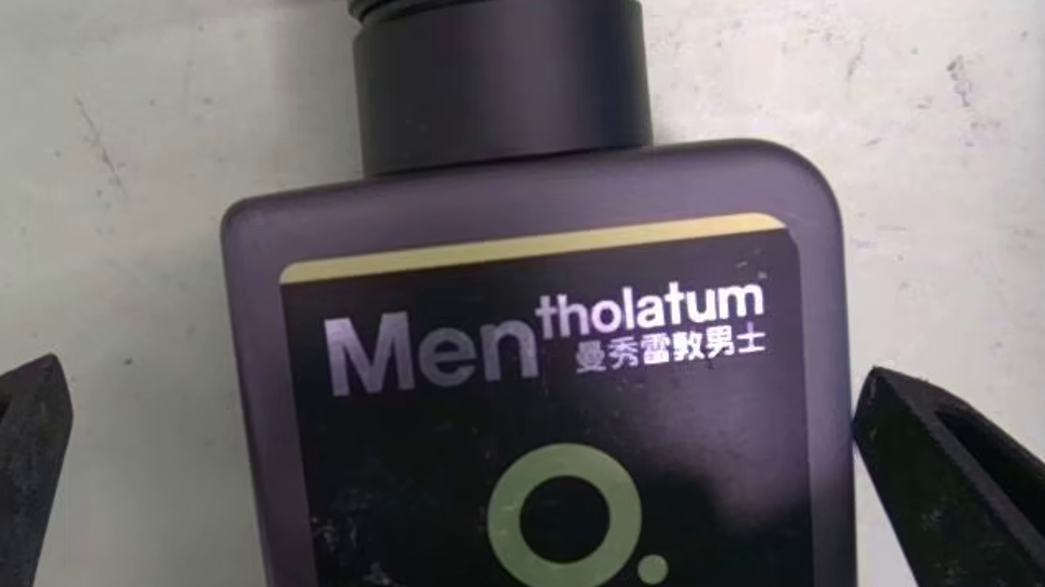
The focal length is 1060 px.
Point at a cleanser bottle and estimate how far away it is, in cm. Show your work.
Pixel: (552, 573)
Edges: (248, 435), (849, 383)
Size in pixels = √((849 - 248)² + (435 - 383)²) = 603 px
Physical size ≈ 6.2 cm
Depth = focal length · physical size / size in pixels = 1060 · 6.2 / 603 = 10.9 cm
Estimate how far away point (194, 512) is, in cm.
14.6
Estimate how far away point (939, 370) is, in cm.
14.2
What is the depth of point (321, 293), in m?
0.10
